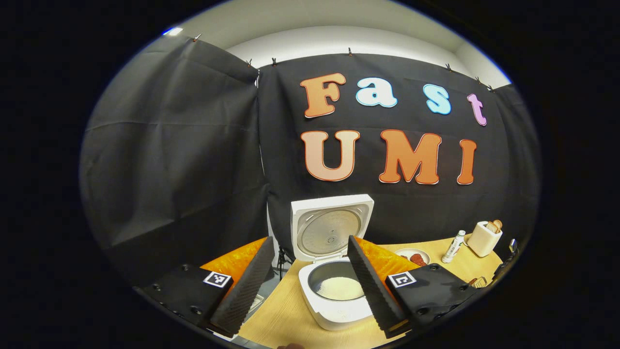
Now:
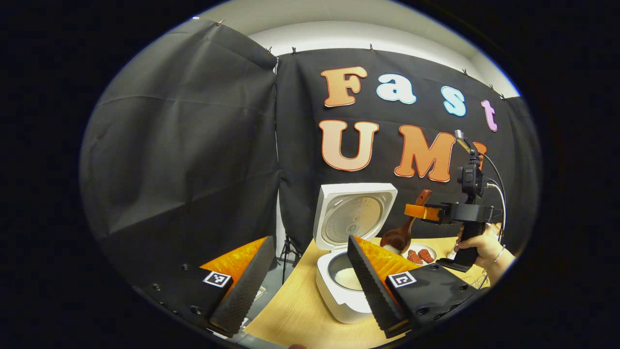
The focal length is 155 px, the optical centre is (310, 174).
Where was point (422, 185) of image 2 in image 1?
[409, 190]
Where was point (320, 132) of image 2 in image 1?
[302, 144]
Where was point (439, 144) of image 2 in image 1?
[424, 145]
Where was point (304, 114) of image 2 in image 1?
[286, 126]
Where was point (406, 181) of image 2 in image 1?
[392, 187]
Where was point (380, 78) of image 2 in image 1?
[360, 83]
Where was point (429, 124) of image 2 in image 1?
[412, 126]
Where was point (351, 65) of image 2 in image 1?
[330, 72]
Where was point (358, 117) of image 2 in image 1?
[338, 126]
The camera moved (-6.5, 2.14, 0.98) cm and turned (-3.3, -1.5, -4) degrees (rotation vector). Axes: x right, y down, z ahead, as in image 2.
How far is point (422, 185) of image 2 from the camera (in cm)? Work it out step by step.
Same point in image 1: (409, 190)
Lens distortion: too large to triangulate
Estimated depth ~ 68.6 cm
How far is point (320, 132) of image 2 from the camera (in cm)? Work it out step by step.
Same point in image 1: (302, 144)
Lens distortion: too large to triangulate
Estimated depth ~ 87.0 cm
